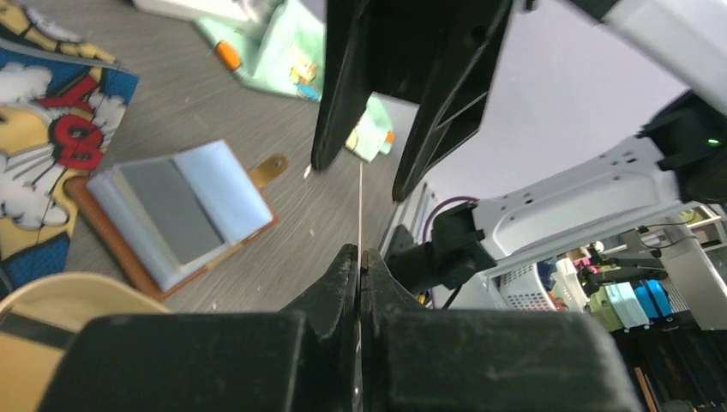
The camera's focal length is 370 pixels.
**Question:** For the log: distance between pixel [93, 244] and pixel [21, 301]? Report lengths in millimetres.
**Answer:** 70mm

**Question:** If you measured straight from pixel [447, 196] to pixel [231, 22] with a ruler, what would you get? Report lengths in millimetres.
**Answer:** 533mm

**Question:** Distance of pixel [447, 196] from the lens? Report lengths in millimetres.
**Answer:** 809mm

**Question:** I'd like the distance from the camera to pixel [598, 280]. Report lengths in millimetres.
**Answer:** 1268mm

